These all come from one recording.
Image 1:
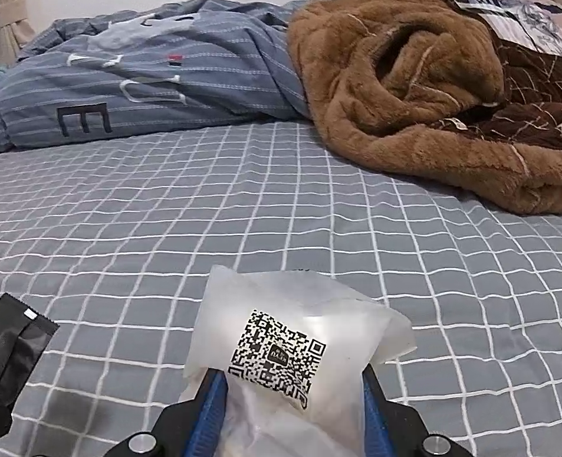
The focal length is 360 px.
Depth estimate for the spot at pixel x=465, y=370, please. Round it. 25 cm
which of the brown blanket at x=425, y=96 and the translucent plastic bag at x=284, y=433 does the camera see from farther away the brown blanket
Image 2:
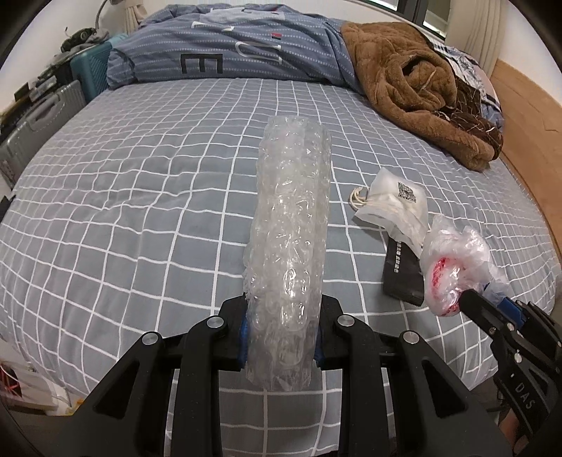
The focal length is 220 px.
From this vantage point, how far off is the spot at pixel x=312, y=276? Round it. 9 cm
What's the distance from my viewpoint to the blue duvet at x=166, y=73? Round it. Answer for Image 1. 74 cm
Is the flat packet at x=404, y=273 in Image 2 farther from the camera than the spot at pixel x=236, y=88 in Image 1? nope
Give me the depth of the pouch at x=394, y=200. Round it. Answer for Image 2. 24 cm
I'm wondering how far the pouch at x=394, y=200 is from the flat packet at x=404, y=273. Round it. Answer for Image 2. 9 cm
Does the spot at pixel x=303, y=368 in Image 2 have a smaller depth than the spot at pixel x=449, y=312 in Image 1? yep
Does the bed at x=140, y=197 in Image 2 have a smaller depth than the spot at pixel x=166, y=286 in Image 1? yep
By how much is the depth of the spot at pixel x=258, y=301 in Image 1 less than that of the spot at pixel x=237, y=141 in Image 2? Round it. 21 cm
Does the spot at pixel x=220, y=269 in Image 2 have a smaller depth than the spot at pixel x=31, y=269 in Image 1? yep
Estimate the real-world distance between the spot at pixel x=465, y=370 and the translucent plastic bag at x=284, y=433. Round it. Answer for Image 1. 22 cm
